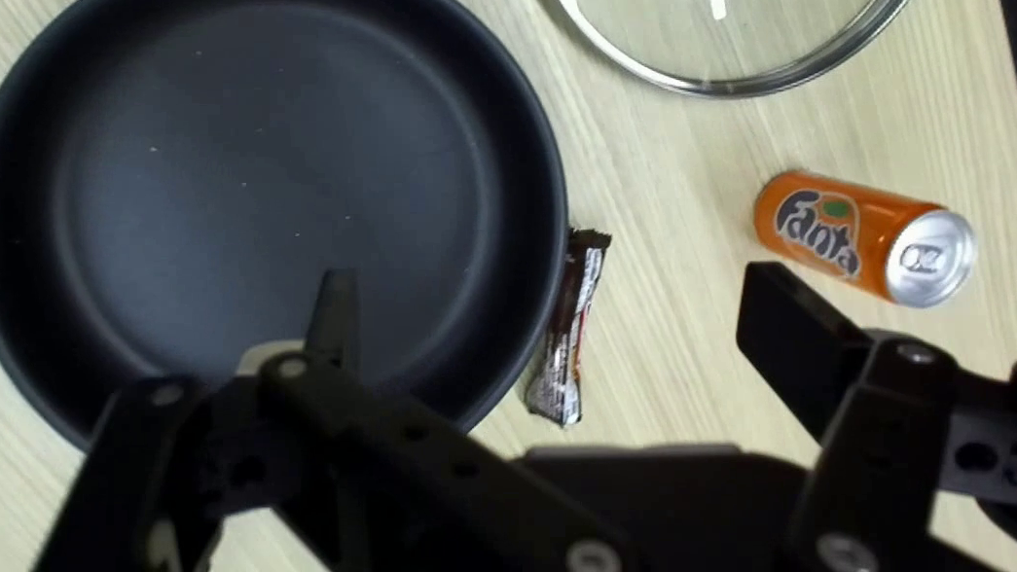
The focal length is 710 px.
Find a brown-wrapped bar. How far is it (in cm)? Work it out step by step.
Pixel: (568, 339)
Edges: (550, 419), (582, 229)
Size in pixels = sqrt((582 - 550)^2 + (419 - 229)^2) = 193 px
Actual size: about 11.8 cm
Depth = focal length * actual size / size in pixels = 710 * 11.8 / 193 = 43.4 cm
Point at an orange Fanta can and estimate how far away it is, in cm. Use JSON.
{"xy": [818, 226], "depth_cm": 40.2}
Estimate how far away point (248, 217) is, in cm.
38.5
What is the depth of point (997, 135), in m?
0.482
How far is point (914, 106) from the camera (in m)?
0.462
